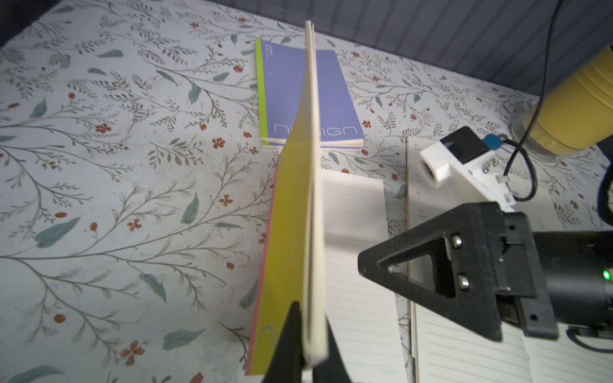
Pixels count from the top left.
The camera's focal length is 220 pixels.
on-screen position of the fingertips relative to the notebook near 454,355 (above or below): above
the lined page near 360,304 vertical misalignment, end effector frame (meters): down: 0.11
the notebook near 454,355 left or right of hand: right
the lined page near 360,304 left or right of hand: right
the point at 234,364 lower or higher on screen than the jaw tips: lower
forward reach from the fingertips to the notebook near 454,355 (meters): 0.06
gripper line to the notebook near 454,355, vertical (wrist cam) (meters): down: 0.15
